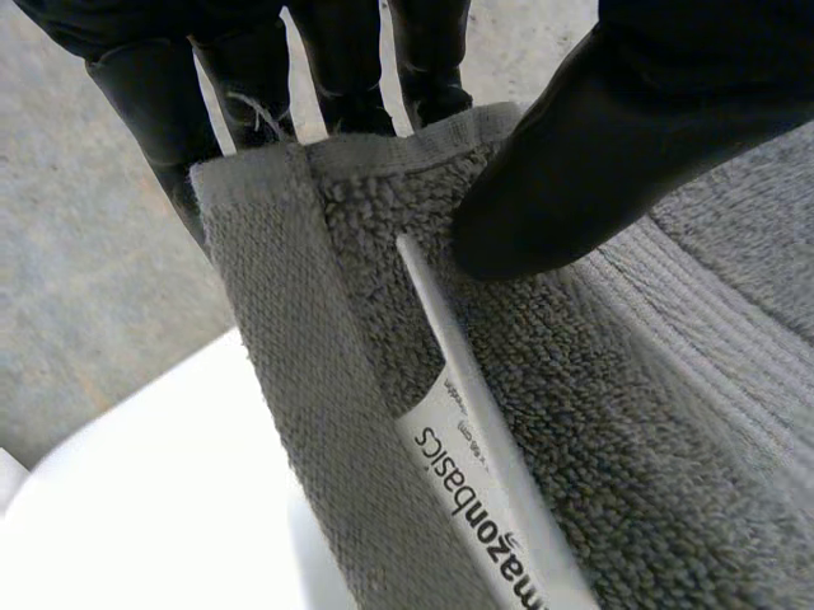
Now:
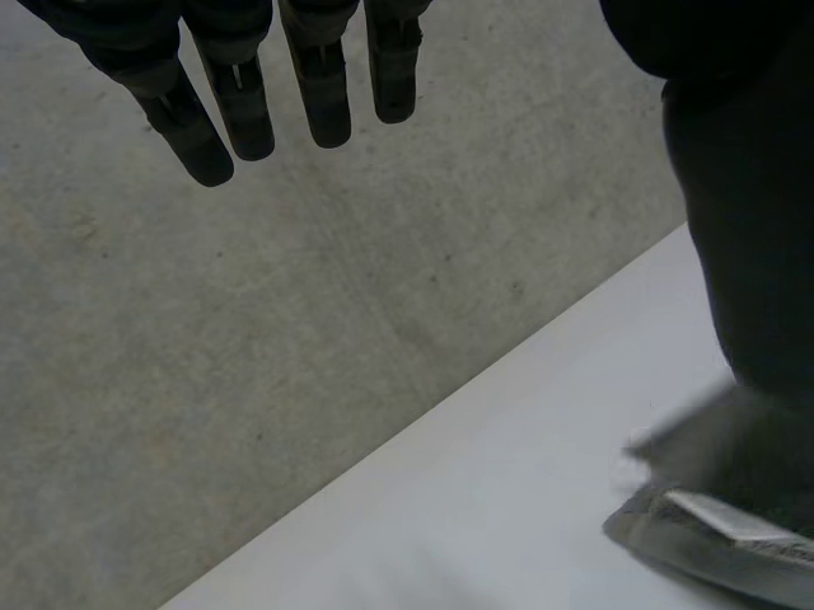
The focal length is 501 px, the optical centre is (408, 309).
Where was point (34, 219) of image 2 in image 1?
out of view
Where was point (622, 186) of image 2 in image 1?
out of view
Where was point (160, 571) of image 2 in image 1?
[175, 329]
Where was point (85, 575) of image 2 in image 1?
[95, 327]
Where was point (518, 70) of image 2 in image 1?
out of view
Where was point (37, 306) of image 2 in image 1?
out of view
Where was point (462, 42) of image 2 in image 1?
out of view
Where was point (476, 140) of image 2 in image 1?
out of view
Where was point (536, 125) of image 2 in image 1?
out of view
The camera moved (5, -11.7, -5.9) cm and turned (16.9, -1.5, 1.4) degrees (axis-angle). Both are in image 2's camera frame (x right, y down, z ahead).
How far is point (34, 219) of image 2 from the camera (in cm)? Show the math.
Match in image 1: out of view, so can't triangulate
Estimated depth: about 54.3 cm
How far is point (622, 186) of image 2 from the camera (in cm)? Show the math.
Match in image 1: out of view, so can't triangulate
Estimated depth: about 85.5 cm
